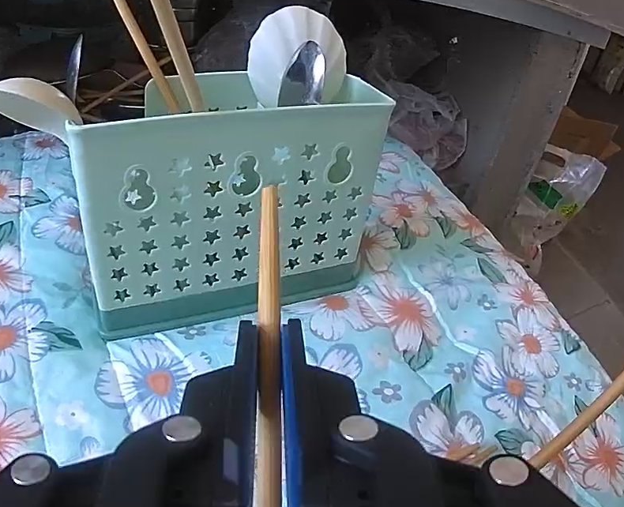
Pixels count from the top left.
The spot at pixel (482,142) — depth? Answer: Maybe 74.9cm.
Please report the distance between the lens and the spot at pixel (513,291). Answer: It's about 39.7cm away.
Distance from camera: which is greater, the spot at pixel (614,69) or the spot at pixel (360,206)? Answer: The farther one is the spot at pixel (614,69).
From this vantage point, how far off is the spot at pixel (226,289)? Answer: Looks like 30.1cm.
i need the depth for the spot at pixel (171,179) Answer: I'd estimate 23.5cm.
Please compute the straight-line distance between the spot at pixel (360,206) and the spot at pixel (171,179). Answer: 12.7cm or so.
Can you tell how far the spot at pixel (217,190) is from the camera? Answer: That's 25.4cm.
